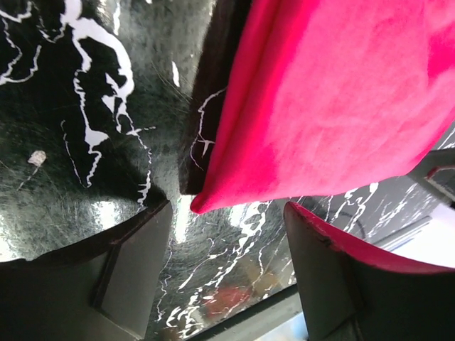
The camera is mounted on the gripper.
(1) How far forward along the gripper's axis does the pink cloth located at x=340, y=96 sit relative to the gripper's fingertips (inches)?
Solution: 1.4
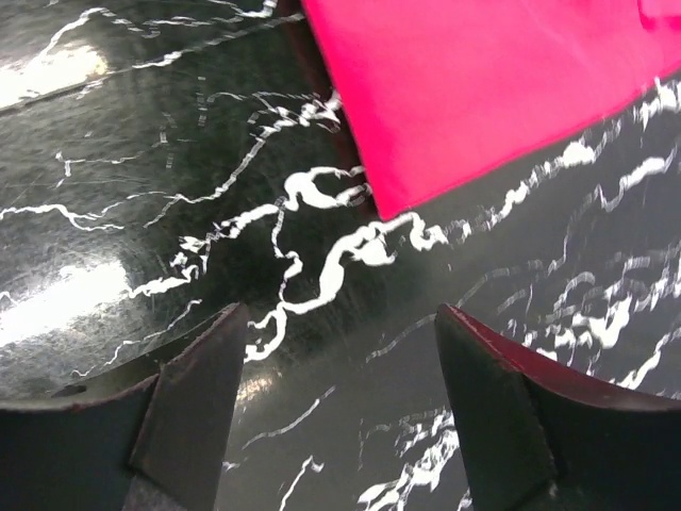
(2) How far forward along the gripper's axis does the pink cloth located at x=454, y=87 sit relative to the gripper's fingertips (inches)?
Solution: 4.3
